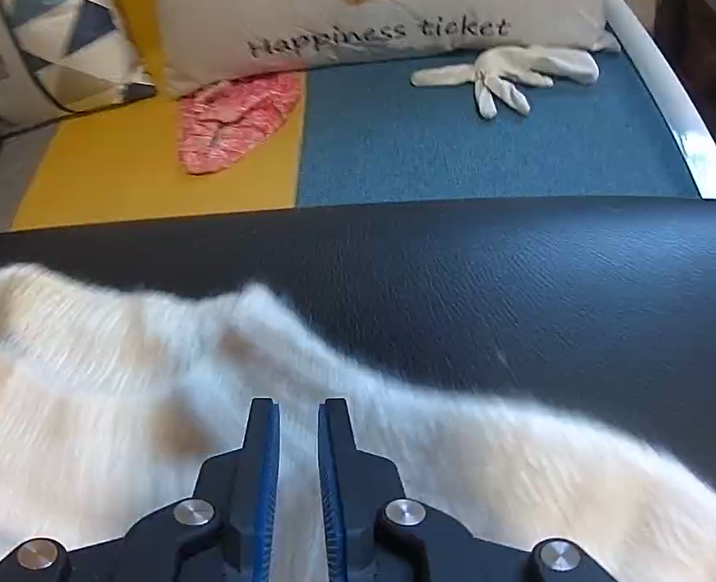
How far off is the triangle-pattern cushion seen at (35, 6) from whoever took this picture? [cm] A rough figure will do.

44 cm.

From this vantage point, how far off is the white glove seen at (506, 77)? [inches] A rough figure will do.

18 in.

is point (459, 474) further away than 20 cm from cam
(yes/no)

No.

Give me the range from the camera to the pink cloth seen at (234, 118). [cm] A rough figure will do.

49 cm.

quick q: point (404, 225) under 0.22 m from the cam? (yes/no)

Yes.

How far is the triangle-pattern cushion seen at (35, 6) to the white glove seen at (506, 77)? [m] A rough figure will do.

0.54 m.

